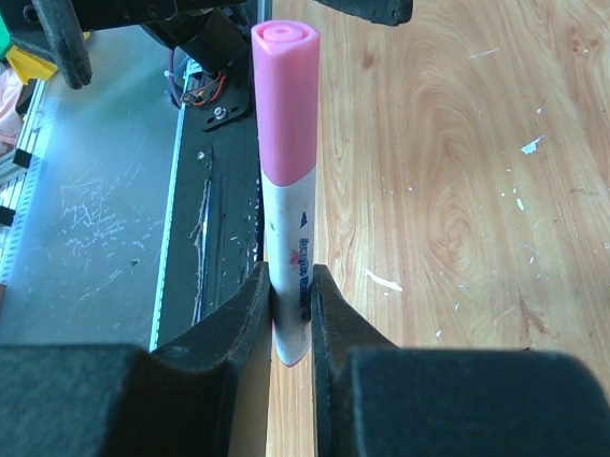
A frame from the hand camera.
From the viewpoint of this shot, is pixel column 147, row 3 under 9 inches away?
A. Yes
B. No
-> A
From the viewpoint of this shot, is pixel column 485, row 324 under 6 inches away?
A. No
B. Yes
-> A
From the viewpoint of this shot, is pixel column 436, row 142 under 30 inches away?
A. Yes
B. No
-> A
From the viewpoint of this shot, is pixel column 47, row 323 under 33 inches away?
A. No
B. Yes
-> B
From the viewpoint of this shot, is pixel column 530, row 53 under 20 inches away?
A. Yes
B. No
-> A
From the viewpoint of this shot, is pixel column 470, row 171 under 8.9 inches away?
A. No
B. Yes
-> A
